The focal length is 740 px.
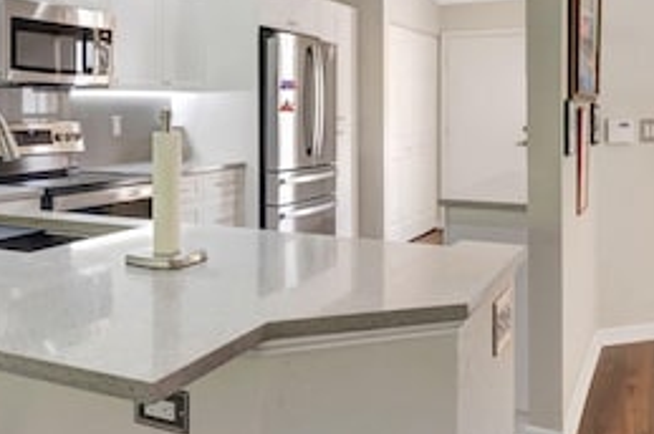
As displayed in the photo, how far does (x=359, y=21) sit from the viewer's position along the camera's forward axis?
6.06 meters

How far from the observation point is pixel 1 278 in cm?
150

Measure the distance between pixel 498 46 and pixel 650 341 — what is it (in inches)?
158

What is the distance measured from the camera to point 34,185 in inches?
140

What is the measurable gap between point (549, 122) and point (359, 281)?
1.45 metres

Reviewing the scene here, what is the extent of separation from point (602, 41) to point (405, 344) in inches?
122

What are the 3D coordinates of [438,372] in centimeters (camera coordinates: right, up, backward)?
(20, -28, -143)

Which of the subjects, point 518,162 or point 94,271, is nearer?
point 94,271

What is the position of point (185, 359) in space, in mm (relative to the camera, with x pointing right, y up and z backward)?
(-192, -188, -1035)

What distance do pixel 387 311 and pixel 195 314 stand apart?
0.33 meters

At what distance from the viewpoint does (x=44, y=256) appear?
1.73m

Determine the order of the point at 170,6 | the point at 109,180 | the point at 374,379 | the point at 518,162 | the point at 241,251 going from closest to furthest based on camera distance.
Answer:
the point at 374,379
the point at 241,251
the point at 109,180
the point at 170,6
the point at 518,162

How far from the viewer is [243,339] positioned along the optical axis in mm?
1160

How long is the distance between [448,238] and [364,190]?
3201 millimetres

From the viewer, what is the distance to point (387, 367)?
141cm

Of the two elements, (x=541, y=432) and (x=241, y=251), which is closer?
(x=241, y=251)

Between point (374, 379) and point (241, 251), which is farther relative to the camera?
point (241, 251)

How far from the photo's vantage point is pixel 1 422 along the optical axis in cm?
156

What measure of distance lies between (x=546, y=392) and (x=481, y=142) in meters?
4.99

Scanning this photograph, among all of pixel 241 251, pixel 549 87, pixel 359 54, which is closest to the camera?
pixel 241 251

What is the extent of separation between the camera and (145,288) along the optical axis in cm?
144

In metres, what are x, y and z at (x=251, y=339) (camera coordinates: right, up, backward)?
(-0.12, -0.18, -1.18)

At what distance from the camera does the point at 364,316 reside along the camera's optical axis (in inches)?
51.9
